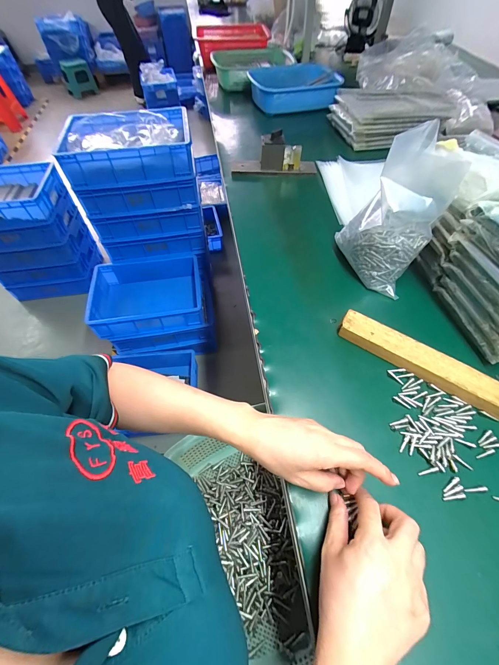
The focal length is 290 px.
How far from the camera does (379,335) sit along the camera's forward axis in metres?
0.42

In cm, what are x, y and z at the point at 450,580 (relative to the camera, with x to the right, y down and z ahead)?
(19.4, 24.0, 27.8)

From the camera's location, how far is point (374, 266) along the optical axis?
47.4 cm

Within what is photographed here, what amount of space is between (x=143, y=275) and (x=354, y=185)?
2.869 feet

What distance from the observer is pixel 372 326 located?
0.43 m

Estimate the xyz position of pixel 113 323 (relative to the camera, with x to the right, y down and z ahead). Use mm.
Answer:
(-478, -30, 1008)

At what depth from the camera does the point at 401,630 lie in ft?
0.71

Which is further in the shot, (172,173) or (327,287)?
(172,173)

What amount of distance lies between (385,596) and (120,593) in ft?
0.65

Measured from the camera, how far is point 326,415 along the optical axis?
1.225 ft

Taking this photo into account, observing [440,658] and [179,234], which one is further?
[179,234]

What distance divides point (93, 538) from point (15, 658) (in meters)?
0.05

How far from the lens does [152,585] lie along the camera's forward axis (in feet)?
0.54

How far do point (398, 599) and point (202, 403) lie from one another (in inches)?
9.12

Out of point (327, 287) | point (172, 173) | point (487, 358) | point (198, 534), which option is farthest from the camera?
point (172, 173)

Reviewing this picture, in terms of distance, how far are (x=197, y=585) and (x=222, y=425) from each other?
0.441 feet

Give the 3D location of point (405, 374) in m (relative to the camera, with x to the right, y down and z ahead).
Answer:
(0.219, 0.059, 0.403)

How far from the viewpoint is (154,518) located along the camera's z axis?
0.19 meters

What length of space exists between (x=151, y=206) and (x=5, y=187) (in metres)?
0.76

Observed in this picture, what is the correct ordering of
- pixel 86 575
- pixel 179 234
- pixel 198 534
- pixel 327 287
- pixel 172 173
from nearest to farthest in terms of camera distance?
pixel 86 575 < pixel 198 534 < pixel 327 287 < pixel 172 173 < pixel 179 234

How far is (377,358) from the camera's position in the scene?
1.385ft

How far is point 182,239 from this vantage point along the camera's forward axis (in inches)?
44.91

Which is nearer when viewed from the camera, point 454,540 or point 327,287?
point 454,540
